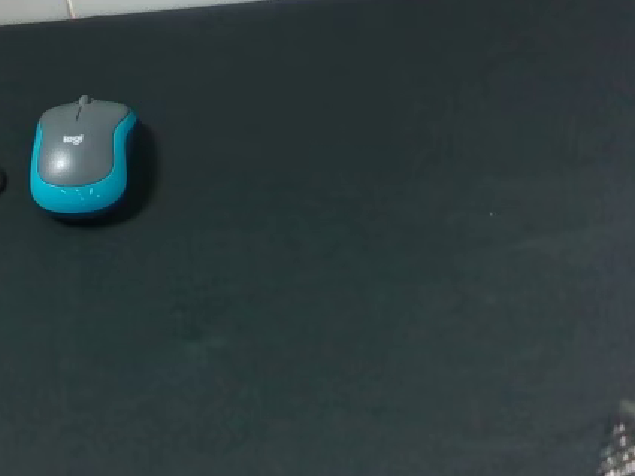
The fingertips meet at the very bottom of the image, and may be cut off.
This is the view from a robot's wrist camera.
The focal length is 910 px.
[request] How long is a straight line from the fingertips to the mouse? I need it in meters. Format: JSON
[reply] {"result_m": 0.399}
